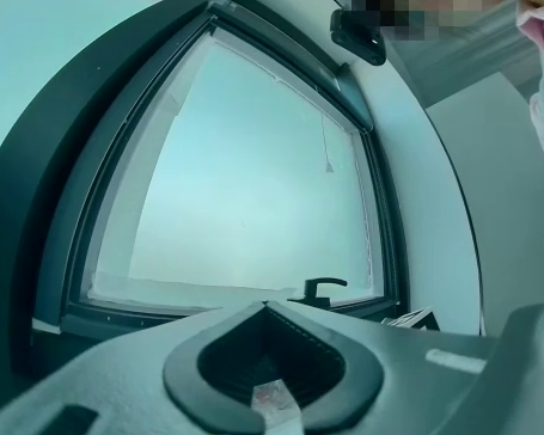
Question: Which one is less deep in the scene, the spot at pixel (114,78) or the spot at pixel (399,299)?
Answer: the spot at pixel (114,78)

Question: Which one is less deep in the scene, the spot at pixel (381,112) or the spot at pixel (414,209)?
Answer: the spot at pixel (414,209)

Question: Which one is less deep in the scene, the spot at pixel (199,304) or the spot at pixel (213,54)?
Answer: the spot at pixel (199,304)

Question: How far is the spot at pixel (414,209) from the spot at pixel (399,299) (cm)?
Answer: 34.8cm

